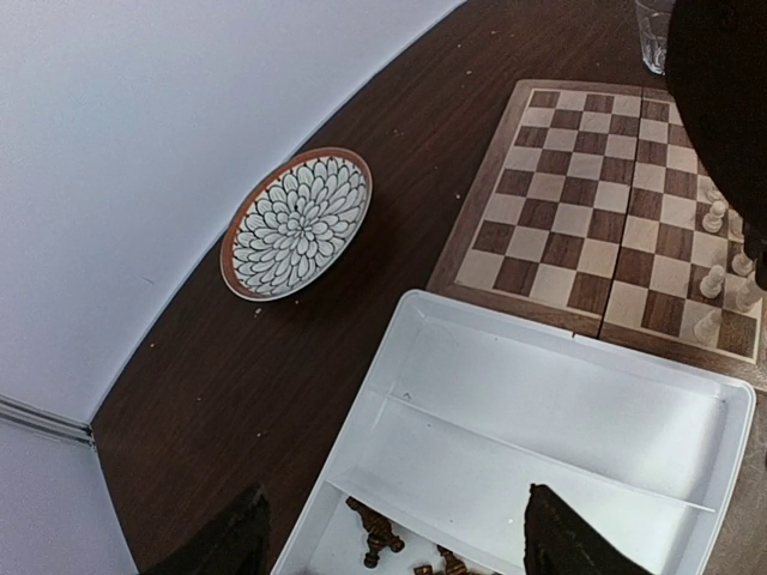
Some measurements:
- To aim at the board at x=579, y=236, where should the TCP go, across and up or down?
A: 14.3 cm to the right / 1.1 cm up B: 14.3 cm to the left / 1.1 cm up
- A
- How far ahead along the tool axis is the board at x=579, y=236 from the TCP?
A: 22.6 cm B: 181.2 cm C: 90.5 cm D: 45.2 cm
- A
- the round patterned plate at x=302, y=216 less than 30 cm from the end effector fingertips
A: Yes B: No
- B
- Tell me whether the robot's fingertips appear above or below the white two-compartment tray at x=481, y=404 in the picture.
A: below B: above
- A
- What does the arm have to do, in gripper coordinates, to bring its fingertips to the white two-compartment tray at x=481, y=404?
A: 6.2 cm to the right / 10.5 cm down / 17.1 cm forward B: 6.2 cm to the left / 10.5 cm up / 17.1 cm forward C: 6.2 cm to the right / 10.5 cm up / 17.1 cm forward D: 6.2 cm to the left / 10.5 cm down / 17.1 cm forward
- A
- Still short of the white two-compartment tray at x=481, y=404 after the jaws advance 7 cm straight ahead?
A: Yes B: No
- A
